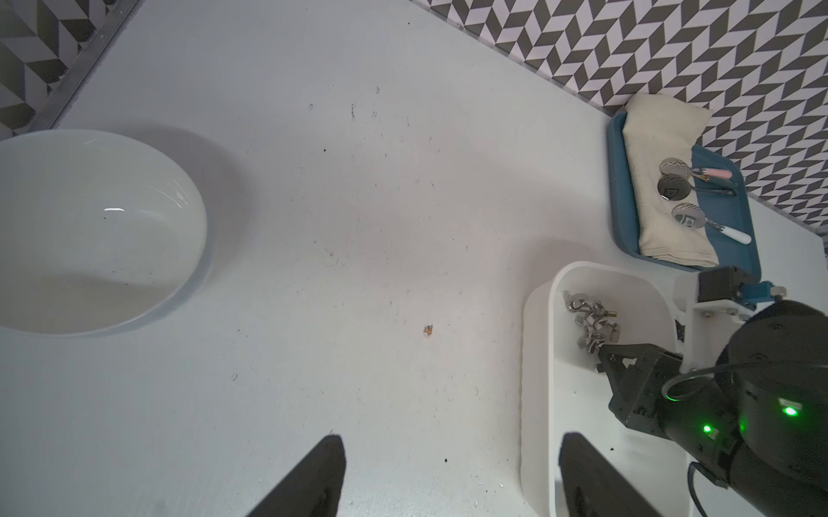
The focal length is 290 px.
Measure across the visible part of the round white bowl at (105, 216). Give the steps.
True size ≈ 12.7 cm
Opposite edges: (103, 132), (103, 328)
Size in the image = 328 − 132 = 196 px
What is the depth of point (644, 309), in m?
0.339
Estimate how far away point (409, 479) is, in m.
0.260
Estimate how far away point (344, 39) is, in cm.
35.0
